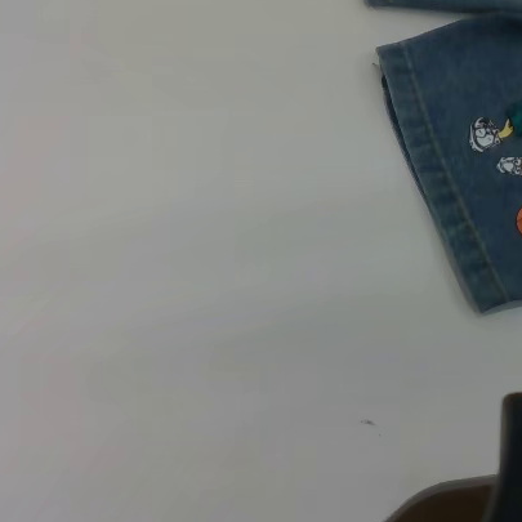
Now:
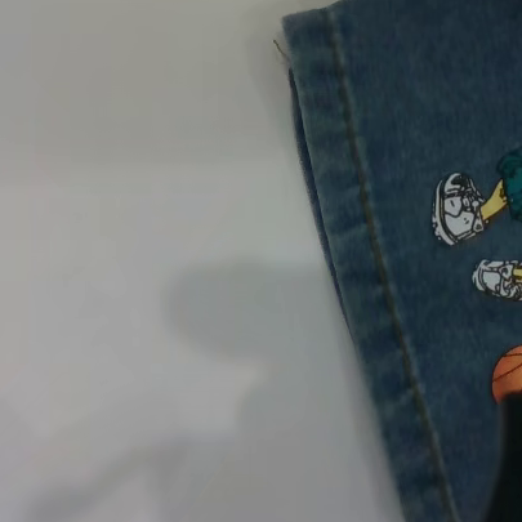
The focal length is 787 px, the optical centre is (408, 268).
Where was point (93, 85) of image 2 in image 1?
[271, 99]
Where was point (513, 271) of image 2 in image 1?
[521, 162]
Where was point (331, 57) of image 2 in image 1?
[403, 63]
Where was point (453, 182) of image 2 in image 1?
[479, 121]
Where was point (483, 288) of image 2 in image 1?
[504, 171]
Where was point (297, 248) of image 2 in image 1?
[389, 165]
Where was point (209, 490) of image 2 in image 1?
[345, 288]
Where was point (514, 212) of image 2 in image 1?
[518, 133]
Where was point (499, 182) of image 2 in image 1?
[507, 119]
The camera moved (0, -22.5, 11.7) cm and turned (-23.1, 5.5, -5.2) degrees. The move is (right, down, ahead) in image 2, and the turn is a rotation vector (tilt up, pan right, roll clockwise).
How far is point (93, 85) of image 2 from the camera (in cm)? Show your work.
In image 1: (271, 99)
Lens distortion: small
With the camera's turn undone = (271, 99) rotated by (23.1, -5.5, 5.2) degrees = (190, -317)
Disparity in y = -317 - 85 = -402 px
Pixels from centre = -317 - 268 = -585 px
Depth = (focal length · move down - pixels from centre · move ahead) / disparity = (787 · (-22.5) - (-585) · 11.7) / (-402) = (-17707.5 - (-6844.5)) / (-402) = -10863 / (-402) = 27.0 cm
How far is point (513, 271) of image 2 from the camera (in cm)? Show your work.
In image 1: (521, 162)
Lens distortion: small
With the camera's turn undone = (521, 162) rotated by (23.1, -5.5, 5.2) degrees = (481, -188)
Disparity in y = -188 - 271 = -459 px
Pixels from centre = -188 - 268 = -456 px
Depth = (focal length · move down - pixels from centre · move ahead) / disparity = (787 · (-22.5) - (-456) · 11.7) / (-459) = (-17707.5 - (-5335.2)) / (-459) = -12372.3 / (-459) = 27.0 cm
